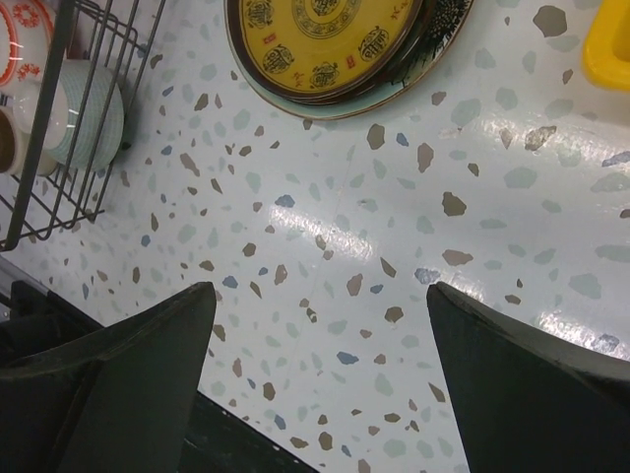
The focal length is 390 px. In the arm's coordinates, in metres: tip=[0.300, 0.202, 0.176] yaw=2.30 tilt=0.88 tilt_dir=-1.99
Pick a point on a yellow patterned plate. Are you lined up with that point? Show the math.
Yellow patterned plate: pixel (309, 49)
Where the gripper would land if lowered straight down: (416, 246)
Error right in the picture ≈ -0.073 m
Error up in the picture ≈ 0.145 m
Picture right, in the arm's axes = (cos(yaw), sin(yaw)) = (cos(2.30), sin(2.30)) = (-0.666, 0.746)
Picture up, in the arm's axes = (-sin(yaw), cos(yaw)) = (-0.746, -0.666)
Move = error right × picture right + error up × picture up = -0.073 × (-0.666, 0.746) + 0.145 × (-0.746, -0.666) = (-0.060, -0.151) m
Goal = tip + move = (0.300, 0.202) + (-0.060, -0.151) = (0.240, 0.051) m
Length of the move = √((-0.060)² + (-0.151)²) = 0.162 m
Lined up (within 0.02 m)? 0.162 ≥ 0.02, so no
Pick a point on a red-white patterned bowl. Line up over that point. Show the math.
Red-white patterned bowl: pixel (27, 22)
Where the gripper would land if lowered straight down: (416, 246)
Error right in the picture ≈ -0.372 m
Error up in the picture ≈ 0.212 m
Picture right, in the arm's axes = (cos(yaw), sin(yaw)) = (cos(2.30), sin(2.30)) = (-0.666, 0.746)
Picture up, in the arm's axes = (-sin(yaw), cos(yaw)) = (-0.746, -0.666)
Move = error right × picture right + error up × picture up = -0.372 × (-0.666, 0.746) + 0.212 × (-0.746, -0.666) = (0.090, -0.419) m
Goal = tip + move = (0.300, 0.202) + (0.090, -0.419) = (0.390, -0.217) m
Length of the move = √(0.090² + (-0.419)²) = 0.429 m
Already lined up (within 0.02 m)? 0.429 ≥ 0.02, so no
